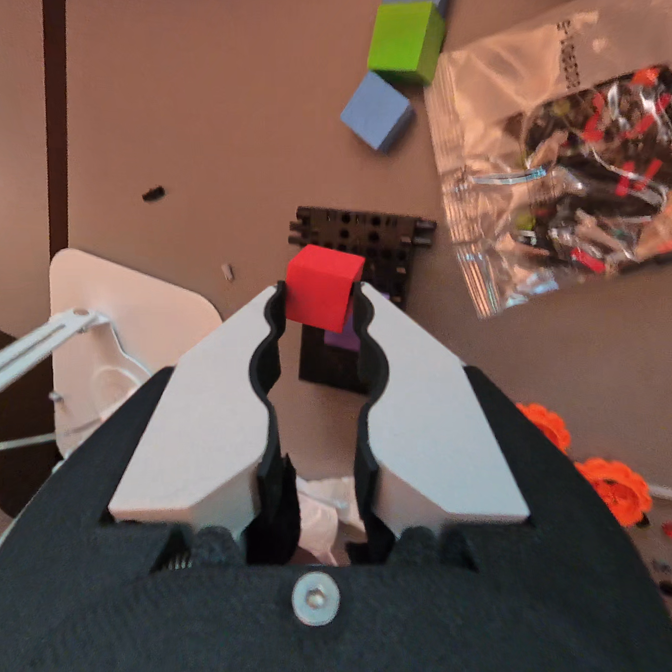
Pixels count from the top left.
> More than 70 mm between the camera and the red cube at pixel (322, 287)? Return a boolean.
True
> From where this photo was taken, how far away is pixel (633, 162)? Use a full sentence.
From the viewpoint of this photo, pixel (633, 162) is 17.6 cm away.
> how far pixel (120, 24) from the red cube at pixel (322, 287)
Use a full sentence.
Pixel (120, 24) and the red cube at pixel (322, 287) are 23.6 cm apart.
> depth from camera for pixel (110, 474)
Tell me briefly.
The camera sees pixel (110, 474) at a depth of 6.8 cm.
